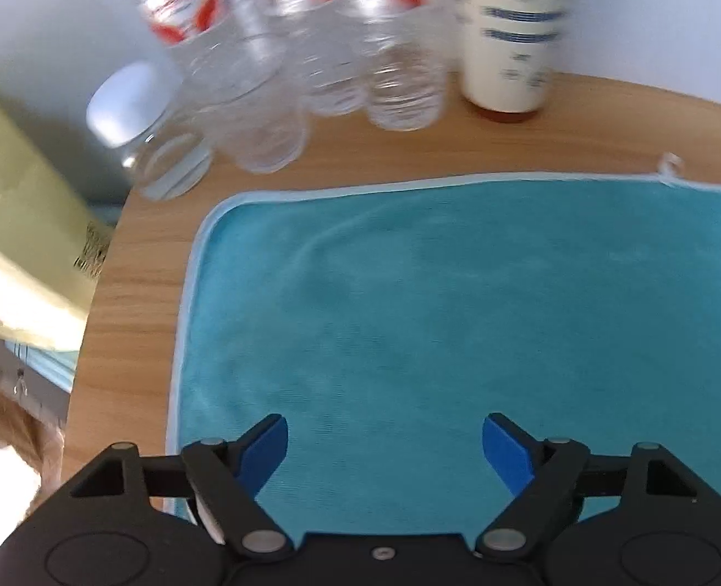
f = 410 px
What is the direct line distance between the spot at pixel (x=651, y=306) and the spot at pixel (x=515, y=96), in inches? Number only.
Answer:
6.6
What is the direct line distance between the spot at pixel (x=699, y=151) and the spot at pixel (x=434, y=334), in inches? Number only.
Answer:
10.8
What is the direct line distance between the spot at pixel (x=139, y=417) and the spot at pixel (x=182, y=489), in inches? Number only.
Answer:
8.1
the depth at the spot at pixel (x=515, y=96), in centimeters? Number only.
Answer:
24.9
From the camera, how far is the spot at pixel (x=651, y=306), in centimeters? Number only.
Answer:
19.7
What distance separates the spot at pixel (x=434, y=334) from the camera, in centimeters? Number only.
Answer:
22.6
